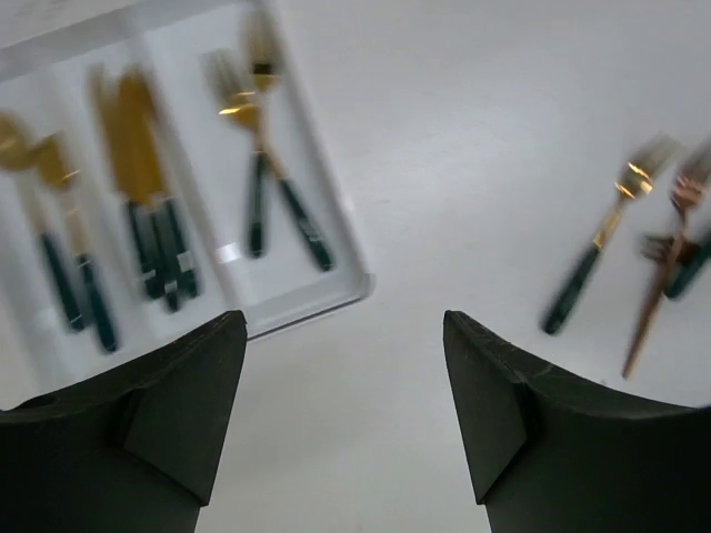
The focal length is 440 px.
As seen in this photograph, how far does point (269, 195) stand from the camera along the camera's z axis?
0.359m

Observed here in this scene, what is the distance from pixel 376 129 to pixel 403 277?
127 mm

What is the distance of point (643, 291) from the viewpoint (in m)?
0.381

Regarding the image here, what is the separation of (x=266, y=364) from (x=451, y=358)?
26.1 cm

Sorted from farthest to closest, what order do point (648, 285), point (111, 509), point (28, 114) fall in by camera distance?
point (648, 285) > point (28, 114) > point (111, 509)

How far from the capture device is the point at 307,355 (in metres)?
0.371

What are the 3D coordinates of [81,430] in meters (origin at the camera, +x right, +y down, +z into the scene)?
(-0.041, 0.023, 0.063)

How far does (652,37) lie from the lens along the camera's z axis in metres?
0.373

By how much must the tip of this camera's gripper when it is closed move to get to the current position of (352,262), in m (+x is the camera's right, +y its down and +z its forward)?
(0.001, -0.025, 0.216)

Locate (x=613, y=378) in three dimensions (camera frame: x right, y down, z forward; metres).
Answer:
(0.227, 0.094, 0.384)

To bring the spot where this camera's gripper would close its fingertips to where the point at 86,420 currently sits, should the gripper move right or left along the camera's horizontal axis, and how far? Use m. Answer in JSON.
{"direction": "left", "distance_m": 0.035}

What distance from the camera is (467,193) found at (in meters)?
0.371

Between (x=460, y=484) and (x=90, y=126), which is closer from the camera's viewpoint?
(x=90, y=126)

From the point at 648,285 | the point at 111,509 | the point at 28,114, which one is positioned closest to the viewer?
the point at 111,509

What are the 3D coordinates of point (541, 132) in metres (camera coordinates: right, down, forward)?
(0.157, -0.121, 0.372)

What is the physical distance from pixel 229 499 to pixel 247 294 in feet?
0.586

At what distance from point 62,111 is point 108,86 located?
42mm

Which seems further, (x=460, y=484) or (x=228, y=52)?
(x=460, y=484)

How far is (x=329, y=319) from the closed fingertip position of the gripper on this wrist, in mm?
223

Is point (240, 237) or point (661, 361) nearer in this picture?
point (240, 237)

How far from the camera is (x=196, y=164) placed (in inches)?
13.98

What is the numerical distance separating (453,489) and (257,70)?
396mm

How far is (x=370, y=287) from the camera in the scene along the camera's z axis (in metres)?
0.371

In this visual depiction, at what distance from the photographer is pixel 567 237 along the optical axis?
0.376 m

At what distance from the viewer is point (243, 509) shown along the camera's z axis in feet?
1.225

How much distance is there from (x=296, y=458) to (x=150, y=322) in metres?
0.168

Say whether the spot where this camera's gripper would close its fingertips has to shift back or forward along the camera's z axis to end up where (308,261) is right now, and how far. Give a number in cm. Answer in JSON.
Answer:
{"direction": "forward", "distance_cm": 21.4}
